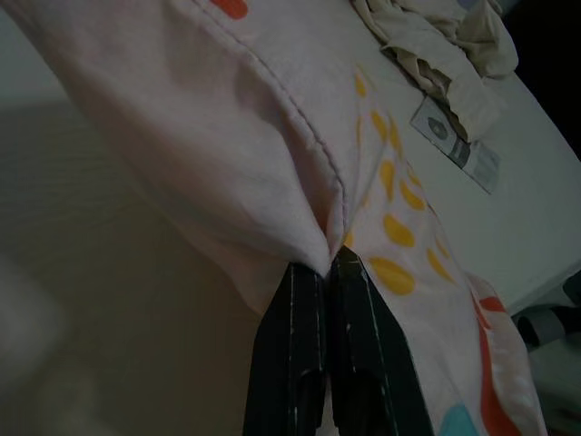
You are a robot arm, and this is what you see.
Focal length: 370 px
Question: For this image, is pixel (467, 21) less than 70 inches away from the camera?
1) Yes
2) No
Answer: 1)

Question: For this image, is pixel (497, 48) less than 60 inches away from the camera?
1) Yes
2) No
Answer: 1)

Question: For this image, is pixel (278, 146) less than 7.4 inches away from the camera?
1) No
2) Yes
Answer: 2)

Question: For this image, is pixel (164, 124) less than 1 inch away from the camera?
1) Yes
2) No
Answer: 2)

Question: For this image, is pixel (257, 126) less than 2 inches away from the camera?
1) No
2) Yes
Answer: 1)

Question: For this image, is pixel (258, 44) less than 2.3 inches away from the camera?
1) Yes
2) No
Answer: 2)

